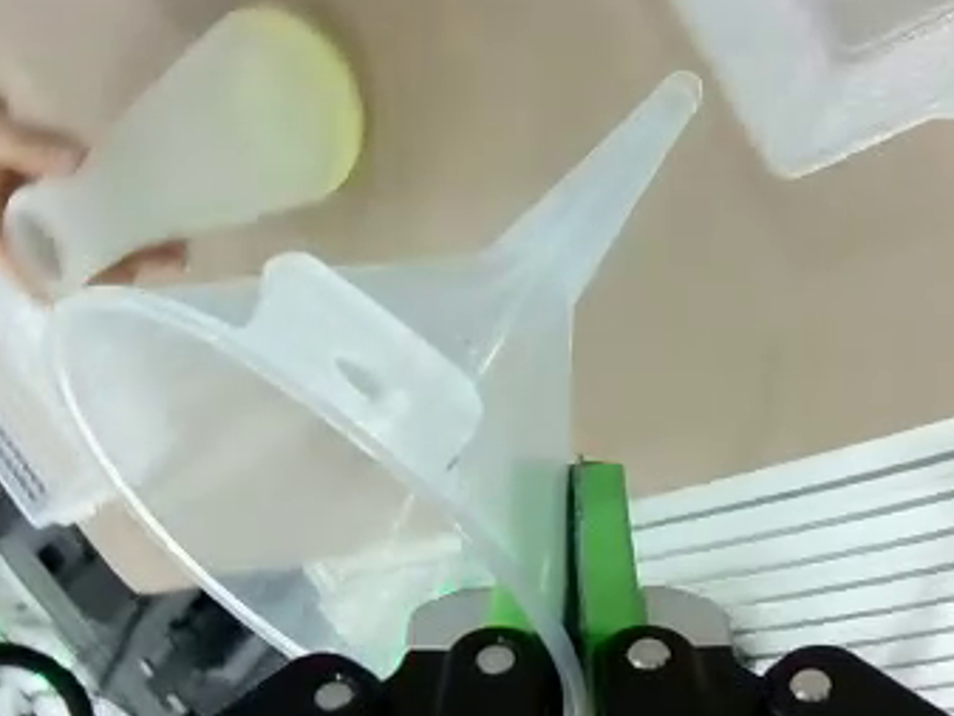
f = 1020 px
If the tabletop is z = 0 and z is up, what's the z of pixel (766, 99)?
0.07 meters
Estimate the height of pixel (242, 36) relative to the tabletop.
0.05 meters
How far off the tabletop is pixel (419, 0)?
0.00 meters
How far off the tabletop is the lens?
0.37 meters
